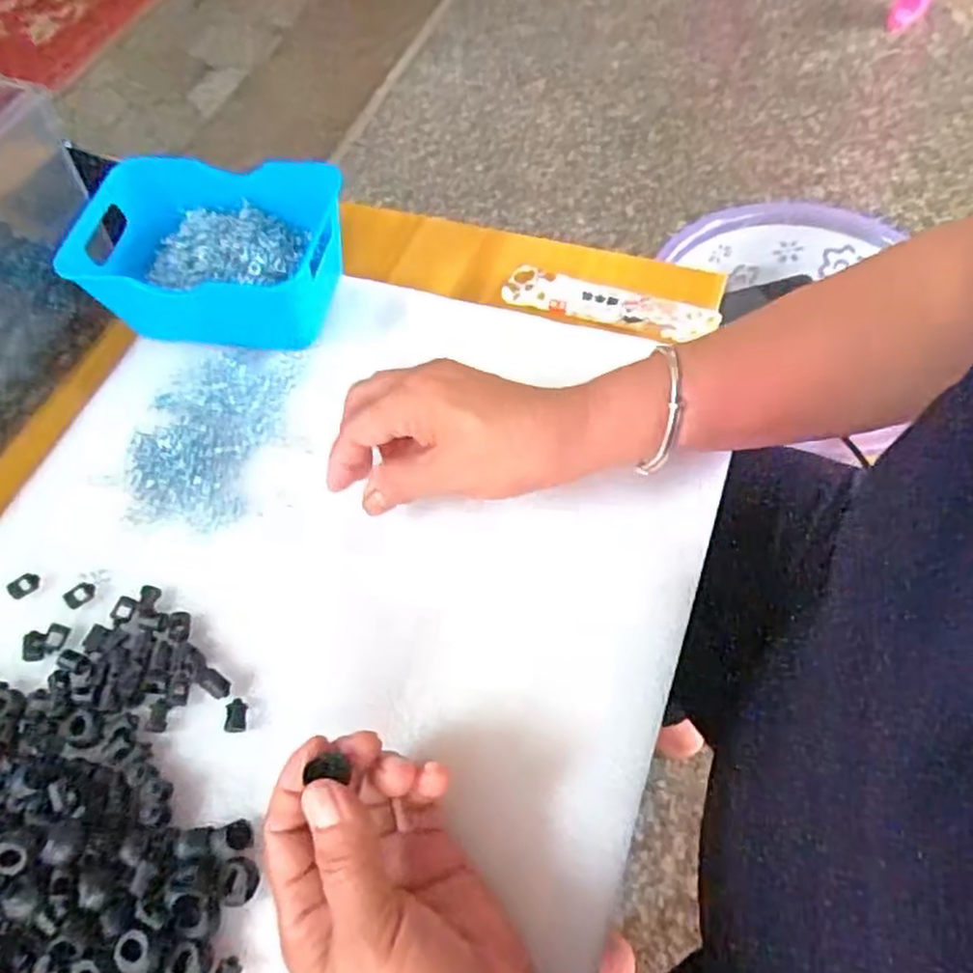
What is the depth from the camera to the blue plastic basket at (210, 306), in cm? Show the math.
Edge pixels: (53, 259), (343, 268)
Actual size across the line of sight ≈ 17.7 cm
Apparent size = √((343 - 53)² + (268 - 259)²) = 290 px
Focal length ≈ 740 px
Depth = focal length · actual size / apparent size = 740 · 17.7 / 290 = 45.2 cm
